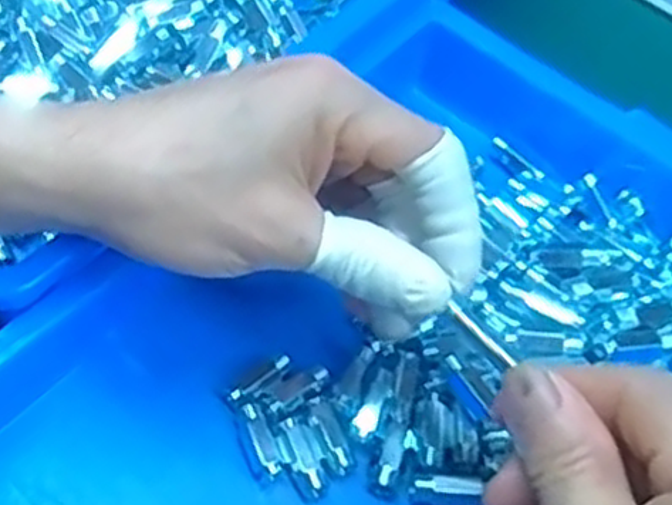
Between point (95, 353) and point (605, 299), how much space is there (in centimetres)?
20.0

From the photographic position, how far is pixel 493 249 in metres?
0.41

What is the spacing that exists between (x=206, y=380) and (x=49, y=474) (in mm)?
69

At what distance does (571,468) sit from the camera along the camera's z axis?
27.0cm

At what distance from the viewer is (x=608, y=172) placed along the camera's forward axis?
427 mm

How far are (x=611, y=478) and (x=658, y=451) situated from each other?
0.54 inches

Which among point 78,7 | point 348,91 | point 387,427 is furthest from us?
point 78,7

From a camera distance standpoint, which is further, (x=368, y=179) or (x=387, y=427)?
(x=387, y=427)

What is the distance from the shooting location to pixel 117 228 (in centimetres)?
27.2

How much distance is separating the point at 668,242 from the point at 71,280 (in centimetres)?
24.5

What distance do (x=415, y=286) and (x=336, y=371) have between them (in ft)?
0.27

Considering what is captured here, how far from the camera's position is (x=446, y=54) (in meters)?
0.43

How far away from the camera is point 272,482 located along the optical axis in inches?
13.41

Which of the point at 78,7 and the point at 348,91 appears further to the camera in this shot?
the point at 78,7

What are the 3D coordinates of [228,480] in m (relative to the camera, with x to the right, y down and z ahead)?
(-0.040, 0.082, 0.339)

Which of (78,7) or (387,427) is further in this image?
(78,7)

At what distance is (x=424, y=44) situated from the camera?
43.0 centimetres

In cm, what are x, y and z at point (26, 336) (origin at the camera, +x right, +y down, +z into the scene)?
(-10.9, 3.0, 31.3)

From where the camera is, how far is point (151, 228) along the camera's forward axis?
274 mm

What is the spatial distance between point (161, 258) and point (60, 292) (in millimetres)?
64

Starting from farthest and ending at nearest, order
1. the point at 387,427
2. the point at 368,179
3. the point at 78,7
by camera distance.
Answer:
the point at 78,7 → the point at 387,427 → the point at 368,179

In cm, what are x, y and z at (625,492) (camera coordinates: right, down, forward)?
(7.3, 6.2, 26.4)

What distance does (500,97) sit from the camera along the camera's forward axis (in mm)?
435
